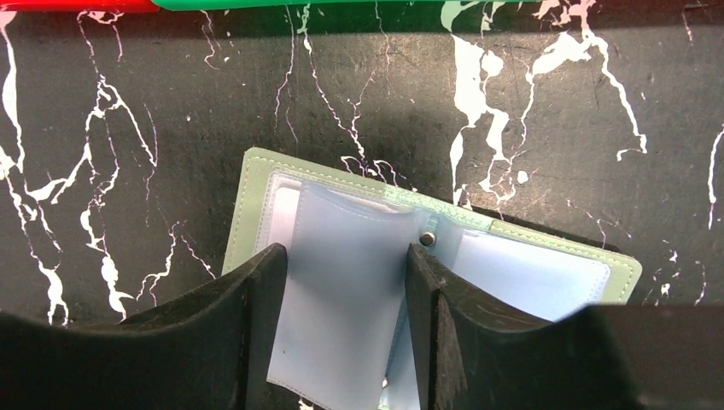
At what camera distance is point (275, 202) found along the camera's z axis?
15.4 cm

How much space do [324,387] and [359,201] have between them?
8.6cm

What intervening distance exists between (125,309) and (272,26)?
0.150m

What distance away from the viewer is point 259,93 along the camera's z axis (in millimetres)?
146

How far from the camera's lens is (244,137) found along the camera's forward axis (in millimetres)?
151

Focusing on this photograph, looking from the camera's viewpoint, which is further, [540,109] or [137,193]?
[137,193]

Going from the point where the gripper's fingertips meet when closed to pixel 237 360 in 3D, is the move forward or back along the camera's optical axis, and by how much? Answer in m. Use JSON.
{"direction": "back", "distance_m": 0.065}

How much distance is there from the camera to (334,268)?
0.149m

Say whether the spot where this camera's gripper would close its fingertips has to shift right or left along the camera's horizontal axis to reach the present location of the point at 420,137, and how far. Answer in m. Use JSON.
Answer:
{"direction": "right", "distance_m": 0.030}

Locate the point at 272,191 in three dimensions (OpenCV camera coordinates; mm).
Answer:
(-37, -7, 153)

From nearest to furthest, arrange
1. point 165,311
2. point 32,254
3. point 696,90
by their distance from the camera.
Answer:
point 165,311
point 696,90
point 32,254

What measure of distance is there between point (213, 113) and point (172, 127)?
20mm

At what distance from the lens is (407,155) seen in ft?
0.475

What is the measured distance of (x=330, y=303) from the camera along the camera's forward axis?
0.500ft

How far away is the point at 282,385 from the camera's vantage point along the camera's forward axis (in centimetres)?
17.0

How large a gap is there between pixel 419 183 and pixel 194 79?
99 millimetres

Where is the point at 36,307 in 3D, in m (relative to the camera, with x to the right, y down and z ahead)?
(-0.167, 0.050, 0.188)

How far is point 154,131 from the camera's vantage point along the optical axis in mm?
156

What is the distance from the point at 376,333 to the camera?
0.502ft

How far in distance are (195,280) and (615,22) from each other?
7.73 inches

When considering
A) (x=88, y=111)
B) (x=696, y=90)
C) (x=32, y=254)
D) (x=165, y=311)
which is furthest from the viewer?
(x=32, y=254)

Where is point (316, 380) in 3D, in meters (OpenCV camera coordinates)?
(-0.021, 0.076, 0.164)

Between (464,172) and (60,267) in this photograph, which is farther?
(60,267)

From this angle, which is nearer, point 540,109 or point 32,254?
point 540,109

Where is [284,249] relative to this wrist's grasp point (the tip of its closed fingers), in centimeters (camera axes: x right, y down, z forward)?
(-2.2, -0.2, -0.5)

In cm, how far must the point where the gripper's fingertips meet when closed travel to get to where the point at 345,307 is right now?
2.3

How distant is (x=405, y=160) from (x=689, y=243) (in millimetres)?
113
